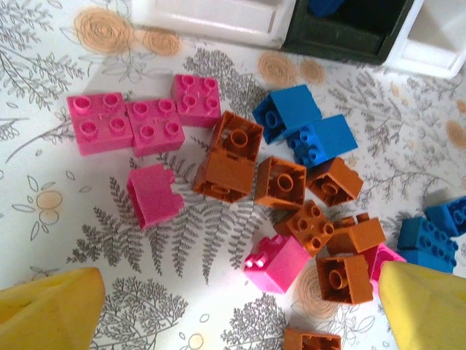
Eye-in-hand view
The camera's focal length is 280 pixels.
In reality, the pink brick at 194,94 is 30 millimeters wide.
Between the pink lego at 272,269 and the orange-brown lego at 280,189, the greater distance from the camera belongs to the orange-brown lego.
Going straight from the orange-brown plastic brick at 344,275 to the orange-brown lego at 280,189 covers 76 millimeters.
